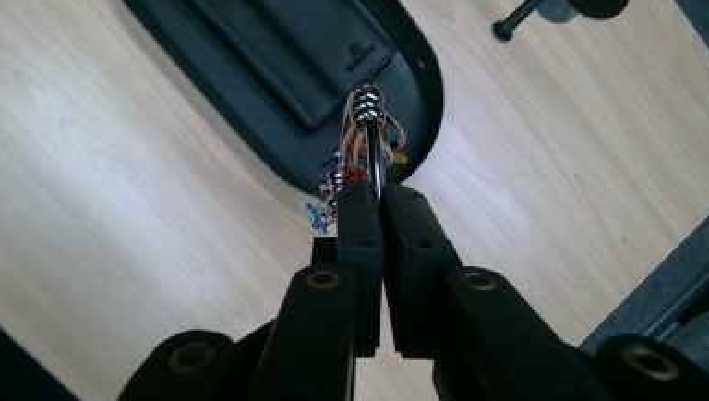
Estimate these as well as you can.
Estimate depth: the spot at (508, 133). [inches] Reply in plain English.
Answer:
I'd estimate 13.8 inches.
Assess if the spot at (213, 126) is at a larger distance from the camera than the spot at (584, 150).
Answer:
No
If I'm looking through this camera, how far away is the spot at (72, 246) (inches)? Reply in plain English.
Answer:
Close to 11.7 inches.
